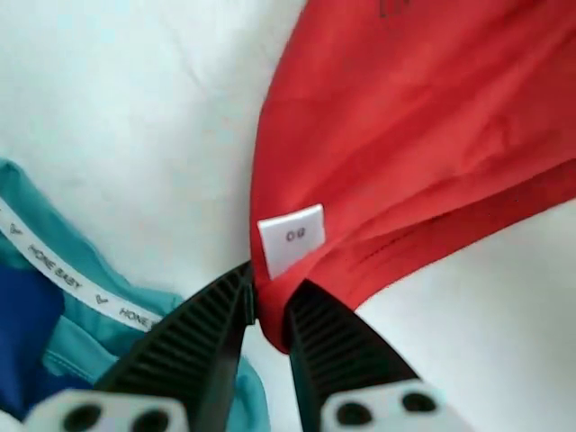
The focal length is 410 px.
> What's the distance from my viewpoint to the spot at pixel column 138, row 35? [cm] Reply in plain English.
The camera is 16.0 cm from the spot at pixel column 138, row 35.
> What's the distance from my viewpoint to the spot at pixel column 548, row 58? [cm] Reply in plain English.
The camera is 14.0 cm from the spot at pixel column 548, row 58.
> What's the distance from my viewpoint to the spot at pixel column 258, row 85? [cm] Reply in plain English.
The camera is 16.0 cm from the spot at pixel column 258, row 85.
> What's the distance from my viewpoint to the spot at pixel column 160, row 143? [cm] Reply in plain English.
The camera is 16.9 cm from the spot at pixel column 160, row 143.
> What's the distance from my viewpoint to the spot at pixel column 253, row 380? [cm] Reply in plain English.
The camera is 17.8 cm from the spot at pixel column 253, row 380.
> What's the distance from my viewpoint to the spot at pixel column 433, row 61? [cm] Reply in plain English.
The camera is 13.9 cm from the spot at pixel column 433, row 61.
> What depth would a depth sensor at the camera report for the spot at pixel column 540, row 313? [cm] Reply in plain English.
The depth is 17.2 cm.
